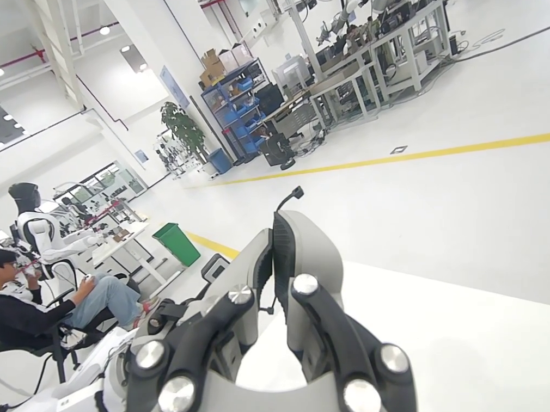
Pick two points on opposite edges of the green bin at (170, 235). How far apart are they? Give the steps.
True size ≈ 49.0 cm
Edges: (162, 227), (194, 261)
Apparent size = √((194 − 162)² + (261 − 227)²) = 47 px
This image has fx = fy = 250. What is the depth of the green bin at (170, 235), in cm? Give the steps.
Depth = focal length × true size / apparent size = 250 × 49.0 / 47 = 260.6 cm
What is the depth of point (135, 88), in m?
6.30
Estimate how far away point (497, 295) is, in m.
0.34
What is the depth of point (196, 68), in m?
5.11
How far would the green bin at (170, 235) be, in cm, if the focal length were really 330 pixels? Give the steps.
Depth = focal length × true size / apparent size = 330 × 49.0 / 47 = 344.0 cm
